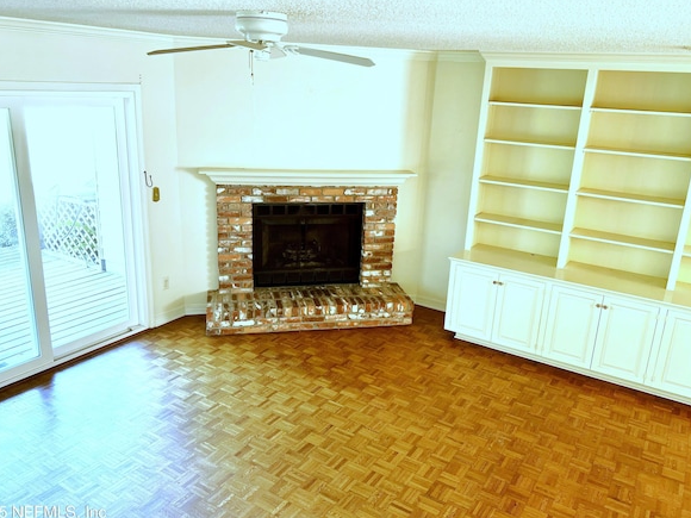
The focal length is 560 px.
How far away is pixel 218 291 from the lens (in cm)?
498

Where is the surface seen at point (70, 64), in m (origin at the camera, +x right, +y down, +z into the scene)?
(-1.83, -1.30, 3.72)

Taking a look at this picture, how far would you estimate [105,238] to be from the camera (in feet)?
14.6

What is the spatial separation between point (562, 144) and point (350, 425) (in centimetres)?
275

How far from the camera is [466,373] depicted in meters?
4.26

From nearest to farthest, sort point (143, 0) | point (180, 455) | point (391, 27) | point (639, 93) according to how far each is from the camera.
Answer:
point (143, 0) < point (391, 27) < point (180, 455) < point (639, 93)

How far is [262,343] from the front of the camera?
4.56m

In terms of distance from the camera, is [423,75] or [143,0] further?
[423,75]

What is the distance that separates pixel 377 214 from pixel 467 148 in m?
0.99

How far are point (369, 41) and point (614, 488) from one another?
3.01 m

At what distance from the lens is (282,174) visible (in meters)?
4.65

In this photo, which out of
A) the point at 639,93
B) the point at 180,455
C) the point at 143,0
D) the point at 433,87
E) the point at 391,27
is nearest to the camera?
the point at 143,0

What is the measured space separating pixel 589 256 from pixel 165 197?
3485 mm

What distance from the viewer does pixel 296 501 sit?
290 centimetres

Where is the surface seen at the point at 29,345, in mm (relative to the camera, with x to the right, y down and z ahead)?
(-2232, 613, 3949)

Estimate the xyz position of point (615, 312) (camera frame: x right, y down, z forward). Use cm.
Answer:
(191, 38, 399)

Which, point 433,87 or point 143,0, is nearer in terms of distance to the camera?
point 143,0

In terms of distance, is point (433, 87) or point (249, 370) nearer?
point (249, 370)

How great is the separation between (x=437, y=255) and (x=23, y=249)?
11.3 feet

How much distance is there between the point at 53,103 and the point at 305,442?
110 inches

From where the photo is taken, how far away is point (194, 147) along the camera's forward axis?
460cm

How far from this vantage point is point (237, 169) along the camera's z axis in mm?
4654

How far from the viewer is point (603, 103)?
424cm
